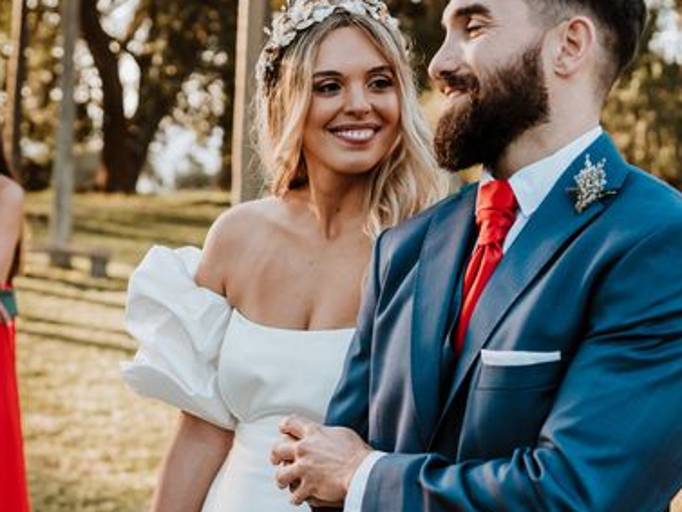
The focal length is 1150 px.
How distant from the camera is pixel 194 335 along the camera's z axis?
274cm

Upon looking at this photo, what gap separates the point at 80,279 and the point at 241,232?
1479 centimetres

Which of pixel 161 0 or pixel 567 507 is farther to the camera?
pixel 161 0

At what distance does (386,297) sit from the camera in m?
2.10

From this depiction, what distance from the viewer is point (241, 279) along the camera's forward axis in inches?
108

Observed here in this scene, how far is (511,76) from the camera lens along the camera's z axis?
191 cm

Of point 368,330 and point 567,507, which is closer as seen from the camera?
point 567,507

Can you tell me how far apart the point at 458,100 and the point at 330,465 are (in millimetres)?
651

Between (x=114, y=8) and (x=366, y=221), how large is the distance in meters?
29.1

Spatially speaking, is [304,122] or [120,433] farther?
[120,433]

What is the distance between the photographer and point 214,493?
9.04ft

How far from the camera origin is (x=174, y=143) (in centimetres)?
4267

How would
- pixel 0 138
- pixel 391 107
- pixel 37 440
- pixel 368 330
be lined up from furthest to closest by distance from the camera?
1. pixel 37 440
2. pixel 0 138
3. pixel 391 107
4. pixel 368 330

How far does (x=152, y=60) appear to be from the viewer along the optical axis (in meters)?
30.8

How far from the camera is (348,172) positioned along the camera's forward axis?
2.65 metres

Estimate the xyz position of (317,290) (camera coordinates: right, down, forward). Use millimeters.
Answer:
(-55, 80, 2665)

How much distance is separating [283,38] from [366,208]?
45 cm

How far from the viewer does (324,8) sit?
2.67 meters

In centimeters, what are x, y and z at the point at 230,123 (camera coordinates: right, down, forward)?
(-321, -385, 3329)

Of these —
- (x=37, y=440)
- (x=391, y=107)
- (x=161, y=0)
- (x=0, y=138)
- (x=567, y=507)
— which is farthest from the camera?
(x=161, y=0)

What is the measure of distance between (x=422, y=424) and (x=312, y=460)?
0.21 metres

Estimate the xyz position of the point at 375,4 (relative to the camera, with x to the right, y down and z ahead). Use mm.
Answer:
(81, -596, 2734)

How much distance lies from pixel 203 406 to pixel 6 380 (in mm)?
1992
